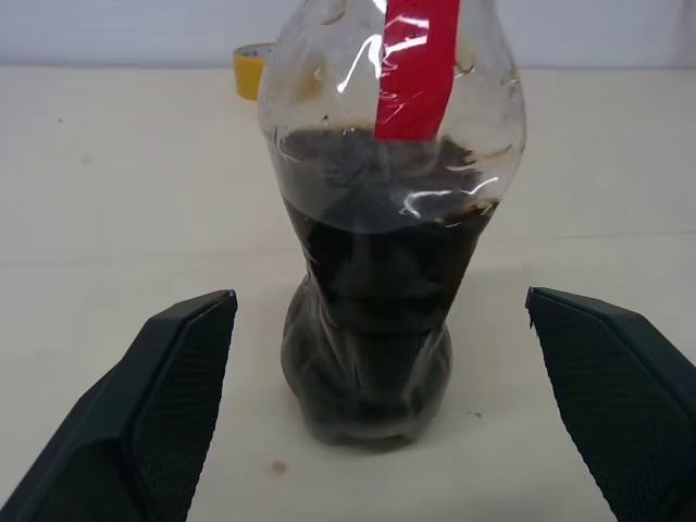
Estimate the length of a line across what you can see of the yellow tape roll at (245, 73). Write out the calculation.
Actual span ≈ 5.6 cm
Opposite edges: (239, 95), (255, 45)
Span in pixels = √((255 - 239)² + (95 - 45)²) = 52 px
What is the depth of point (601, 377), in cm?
7.4
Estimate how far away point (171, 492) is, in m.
0.066
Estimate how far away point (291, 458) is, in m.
0.133
